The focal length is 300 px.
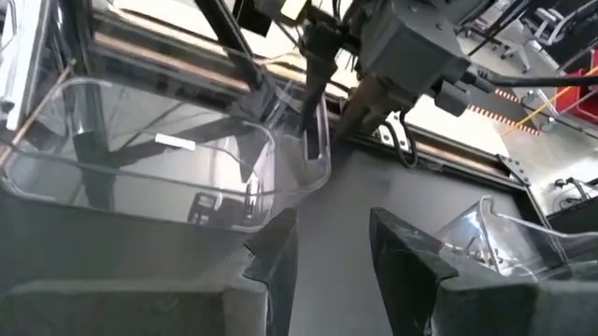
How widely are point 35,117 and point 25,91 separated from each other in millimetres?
23

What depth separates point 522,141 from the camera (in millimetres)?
3182

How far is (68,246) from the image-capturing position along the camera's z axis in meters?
0.237

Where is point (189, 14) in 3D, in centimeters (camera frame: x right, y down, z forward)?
(-15.7, -21.7, 41.1)

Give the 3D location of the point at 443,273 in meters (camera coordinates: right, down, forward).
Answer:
(0.028, 0.021, 0.061)

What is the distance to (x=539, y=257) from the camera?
1.608ft

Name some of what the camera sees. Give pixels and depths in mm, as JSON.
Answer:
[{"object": "white battery", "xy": [172, 140], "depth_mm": 321}]

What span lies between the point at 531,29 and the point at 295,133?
17.839 feet

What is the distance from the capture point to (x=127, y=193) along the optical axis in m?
0.277

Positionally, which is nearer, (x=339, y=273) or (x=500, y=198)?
(x=339, y=273)

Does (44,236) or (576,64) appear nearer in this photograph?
(44,236)

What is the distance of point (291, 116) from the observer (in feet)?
1.151

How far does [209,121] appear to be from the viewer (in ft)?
1.162

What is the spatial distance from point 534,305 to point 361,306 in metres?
0.304

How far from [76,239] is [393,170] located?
15.48 inches

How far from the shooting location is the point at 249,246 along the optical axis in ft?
0.245

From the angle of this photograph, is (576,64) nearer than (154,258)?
No

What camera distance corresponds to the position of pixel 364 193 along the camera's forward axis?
0.409m
